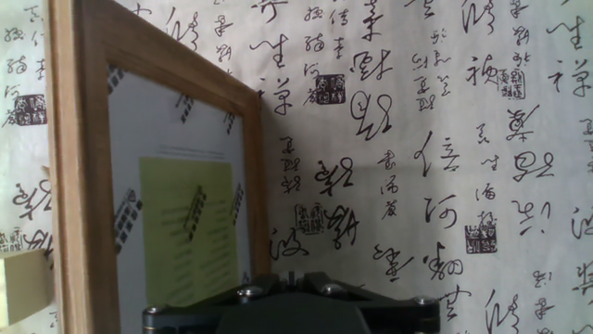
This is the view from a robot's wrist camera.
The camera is 42.8 centimetres above the table.
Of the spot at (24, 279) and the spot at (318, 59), the spot at (318, 59) is lower.
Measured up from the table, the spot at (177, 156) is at 15.2 centimetres.
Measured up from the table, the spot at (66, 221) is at 25.0 centimetres.
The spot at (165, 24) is 0.0 centimetres above the table.
